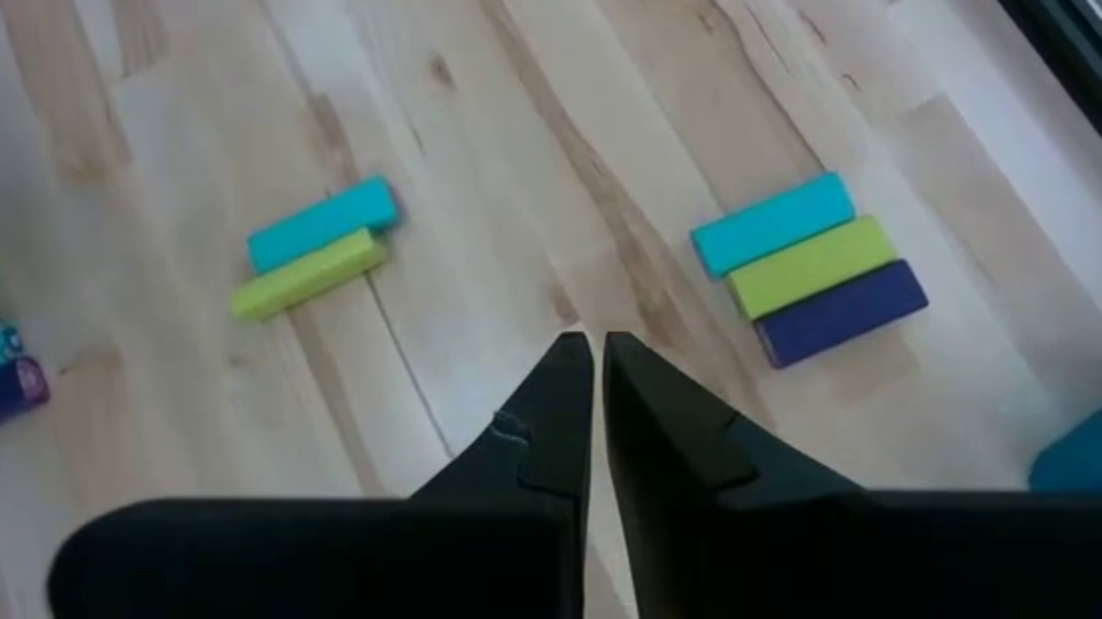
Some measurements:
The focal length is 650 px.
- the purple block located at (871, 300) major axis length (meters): 0.076
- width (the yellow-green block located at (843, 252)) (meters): 0.023
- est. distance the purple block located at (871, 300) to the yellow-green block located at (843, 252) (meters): 0.025
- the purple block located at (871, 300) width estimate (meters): 0.024
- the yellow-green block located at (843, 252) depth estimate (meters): 0.305
